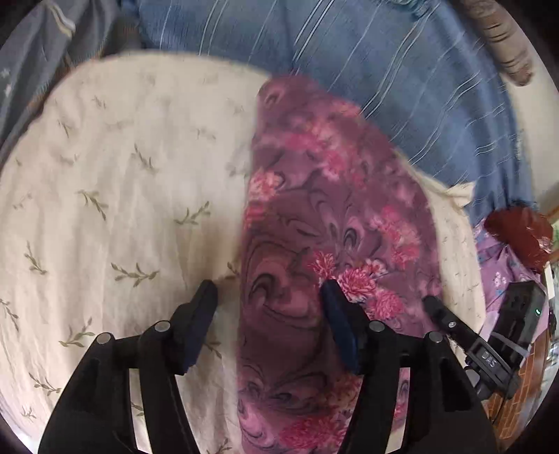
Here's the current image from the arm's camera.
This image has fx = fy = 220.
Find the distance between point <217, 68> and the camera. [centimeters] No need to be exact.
Point <217, 68> sits 19 cm from the camera.
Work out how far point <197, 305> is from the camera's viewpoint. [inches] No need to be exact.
In this image, the depth of point <197, 305> is roughly 3 in.
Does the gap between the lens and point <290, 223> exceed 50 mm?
Yes.
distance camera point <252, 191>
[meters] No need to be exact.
From the lens, point <252, 191> is about 0.13 m away.
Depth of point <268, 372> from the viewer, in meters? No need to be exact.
Point <268, 372> appears at a camera distance of 0.09 m.
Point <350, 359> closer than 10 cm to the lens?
Yes.
